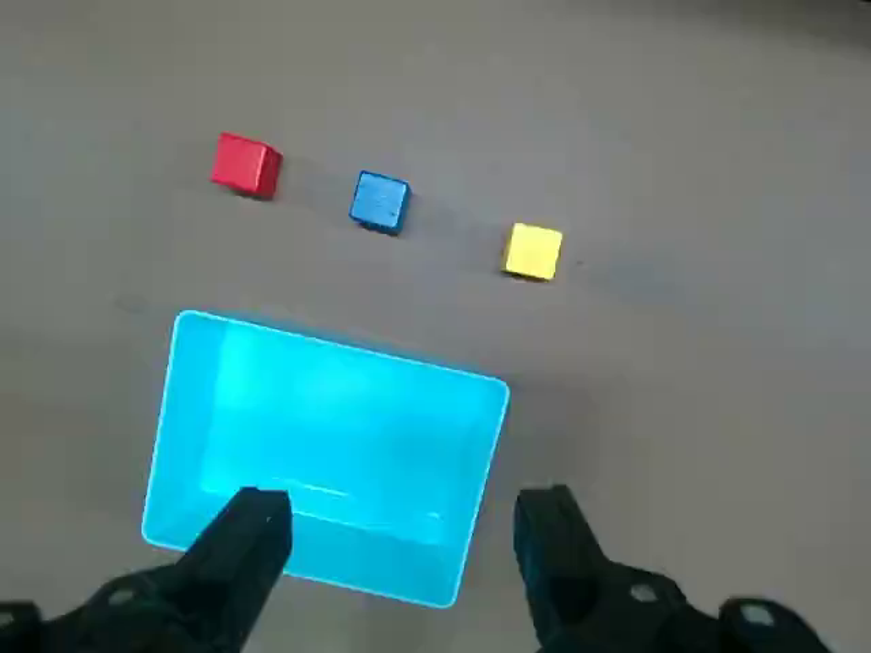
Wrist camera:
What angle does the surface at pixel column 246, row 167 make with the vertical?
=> 89°
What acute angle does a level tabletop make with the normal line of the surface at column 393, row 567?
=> 4°
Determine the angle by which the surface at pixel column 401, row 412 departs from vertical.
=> 90°
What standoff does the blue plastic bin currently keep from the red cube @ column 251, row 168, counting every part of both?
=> 12.3 cm
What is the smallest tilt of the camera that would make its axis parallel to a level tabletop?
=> 83°
